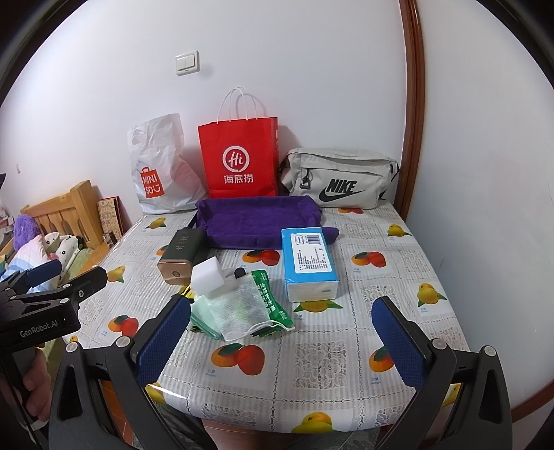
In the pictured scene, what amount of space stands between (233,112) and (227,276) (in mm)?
569

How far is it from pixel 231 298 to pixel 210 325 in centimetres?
5.8

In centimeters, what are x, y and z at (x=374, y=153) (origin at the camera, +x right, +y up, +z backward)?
(30.8, 27.4, -62.6)

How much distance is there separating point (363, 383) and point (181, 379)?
271 mm

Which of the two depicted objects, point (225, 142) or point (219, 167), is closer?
point (225, 142)

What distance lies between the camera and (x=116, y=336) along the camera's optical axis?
0.286 m

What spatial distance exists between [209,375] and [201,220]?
1.433 feet

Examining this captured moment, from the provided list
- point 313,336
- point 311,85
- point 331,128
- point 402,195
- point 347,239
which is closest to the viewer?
point 313,336

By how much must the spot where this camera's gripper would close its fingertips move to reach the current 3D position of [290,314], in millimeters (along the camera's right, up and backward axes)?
(14, -101, -226)

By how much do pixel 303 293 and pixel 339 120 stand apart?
0.597 metres

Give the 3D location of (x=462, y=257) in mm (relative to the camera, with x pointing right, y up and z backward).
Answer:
(509, -63, -437)

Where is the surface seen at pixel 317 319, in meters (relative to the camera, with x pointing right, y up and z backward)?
(0.062, -0.144, -0.343)

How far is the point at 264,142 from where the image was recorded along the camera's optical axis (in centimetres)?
58.1

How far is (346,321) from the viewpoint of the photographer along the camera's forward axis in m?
0.333

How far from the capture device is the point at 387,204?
705 millimetres

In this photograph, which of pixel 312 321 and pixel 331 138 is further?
pixel 331 138

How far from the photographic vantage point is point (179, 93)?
0.583m

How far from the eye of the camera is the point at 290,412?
0.213m

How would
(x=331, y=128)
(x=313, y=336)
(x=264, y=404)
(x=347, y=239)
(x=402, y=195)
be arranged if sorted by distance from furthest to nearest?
(x=402, y=195), (x=331, y=128), (x=347, y=239), (x=313, y=336), (x=264, y=404)

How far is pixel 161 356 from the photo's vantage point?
0.232 ft

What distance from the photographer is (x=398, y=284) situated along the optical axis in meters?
0.394

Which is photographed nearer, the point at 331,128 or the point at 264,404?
the point at 264,404

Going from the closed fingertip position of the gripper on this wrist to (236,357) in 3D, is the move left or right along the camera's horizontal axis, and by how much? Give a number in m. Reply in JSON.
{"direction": "left", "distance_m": 0.071}

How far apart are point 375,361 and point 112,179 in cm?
117.2

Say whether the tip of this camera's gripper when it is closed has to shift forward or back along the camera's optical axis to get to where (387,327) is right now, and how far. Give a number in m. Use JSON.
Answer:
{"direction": "back", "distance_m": 0.042}

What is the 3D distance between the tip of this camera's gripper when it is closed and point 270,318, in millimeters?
196

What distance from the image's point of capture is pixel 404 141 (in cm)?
65.8
